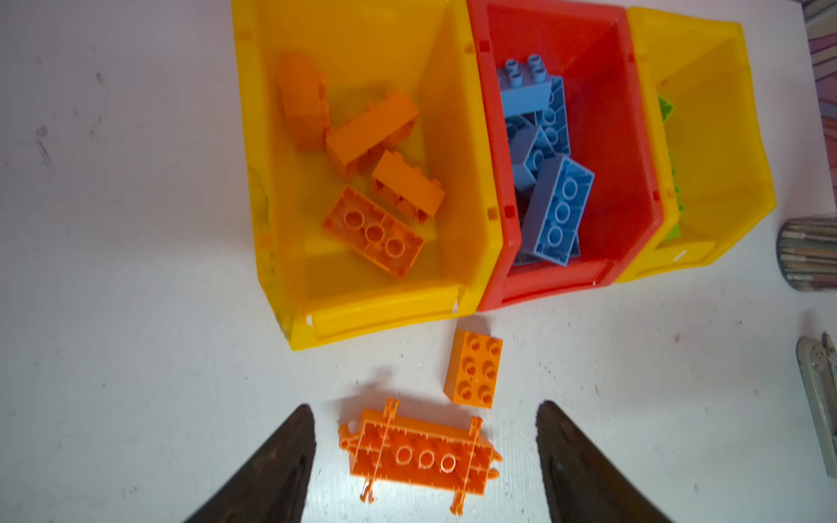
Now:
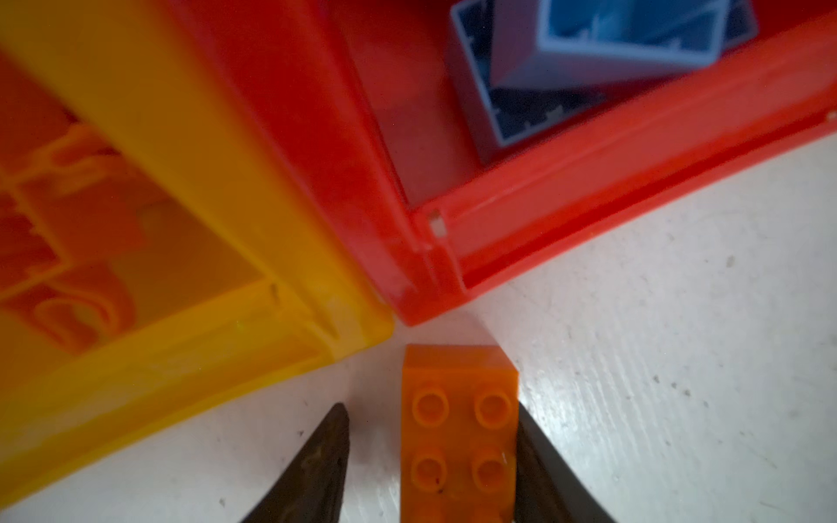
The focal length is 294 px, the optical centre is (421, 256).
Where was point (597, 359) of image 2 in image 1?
[521, 350]
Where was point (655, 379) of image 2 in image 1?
[539, 364]
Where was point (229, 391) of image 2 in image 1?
[420, 319]
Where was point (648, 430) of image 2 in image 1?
[534, 384]
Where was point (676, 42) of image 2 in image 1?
[558, 258]
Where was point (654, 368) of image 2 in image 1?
[539, 359]
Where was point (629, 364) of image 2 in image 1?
[532, 355]
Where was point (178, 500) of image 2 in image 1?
[336, 377]
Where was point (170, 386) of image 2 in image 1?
[410, 311]
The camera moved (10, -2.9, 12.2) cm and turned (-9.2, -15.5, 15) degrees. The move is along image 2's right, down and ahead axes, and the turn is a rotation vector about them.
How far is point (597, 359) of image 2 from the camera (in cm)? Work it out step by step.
Same point in image 1: (521, 350)
Lens distortion: small
Corrected for the turn = (521, 350) rotated by (9.2, 15.5, -15) degrees = (634, 267)
Shift in y = 267 - 359 = -92 px
Pixels from centre = 267 - 256 = 11 px
Depth = (focal length × move down - pixels from centre × move ahead) / shift = (294 × (-2.9) - 11 × 12.2) / (-92) = (-852.6 - 134.2) / (-92) = -986.8 / (-92) = 10.7 cm
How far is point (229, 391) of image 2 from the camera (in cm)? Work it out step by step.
Same point in image 1: (420, 319)
Lens distortion: small, but non-square pixels can throw off triangulation
Depth by eye ≈ 6.6 cm
